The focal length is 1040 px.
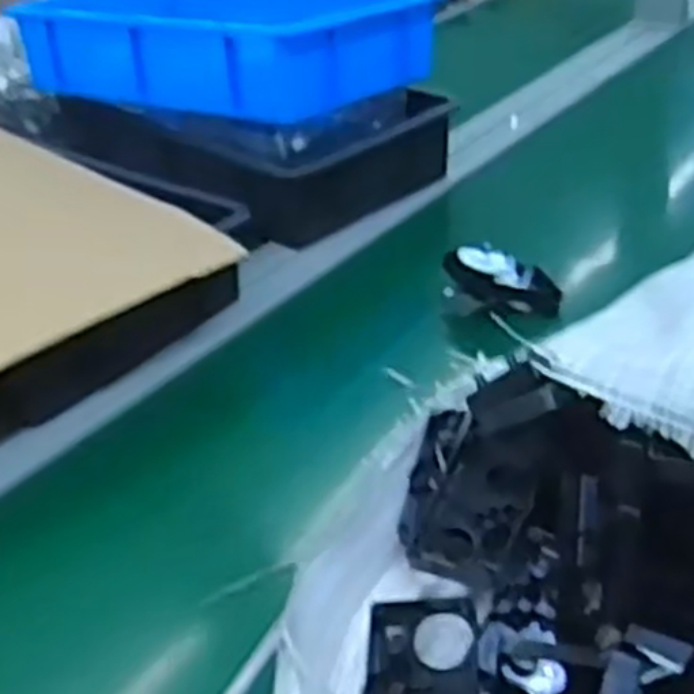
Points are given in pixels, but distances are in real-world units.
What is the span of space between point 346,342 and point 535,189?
698 millimetres

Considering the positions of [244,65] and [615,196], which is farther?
[615,196]

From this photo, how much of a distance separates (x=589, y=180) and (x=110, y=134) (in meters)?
0.798

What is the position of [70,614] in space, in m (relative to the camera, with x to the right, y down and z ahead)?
(-0.231, 0.225, 0.895)

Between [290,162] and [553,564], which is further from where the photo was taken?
[290,162]

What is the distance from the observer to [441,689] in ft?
1.814

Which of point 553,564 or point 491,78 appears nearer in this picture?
point 553,564

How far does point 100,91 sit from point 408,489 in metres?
0.638

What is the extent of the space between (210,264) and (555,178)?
3.036ft

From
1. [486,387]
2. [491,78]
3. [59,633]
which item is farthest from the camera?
[491,78]

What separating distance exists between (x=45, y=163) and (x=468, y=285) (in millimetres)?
413

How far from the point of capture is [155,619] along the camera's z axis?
94.6 centimetres

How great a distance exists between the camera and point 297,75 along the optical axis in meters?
0.973

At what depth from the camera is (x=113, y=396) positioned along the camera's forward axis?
87.6cm

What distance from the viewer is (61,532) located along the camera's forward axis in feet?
2.908

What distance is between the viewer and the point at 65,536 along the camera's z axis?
2.911 ft

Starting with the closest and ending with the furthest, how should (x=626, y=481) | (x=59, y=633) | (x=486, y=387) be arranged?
1. (x=626, y=481)
2. (x=486, y=387)
3. (x=59, y=633)

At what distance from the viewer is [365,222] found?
109.4 cm

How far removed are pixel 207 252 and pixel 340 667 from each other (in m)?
0.393

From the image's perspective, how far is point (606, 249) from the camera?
1.717 metres

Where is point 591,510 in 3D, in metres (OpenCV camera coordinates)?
(0.145, 0.097, 0.604)

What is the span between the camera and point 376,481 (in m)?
0.662

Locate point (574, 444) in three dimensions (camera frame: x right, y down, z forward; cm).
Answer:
(13.8, 5.9, 61.9)
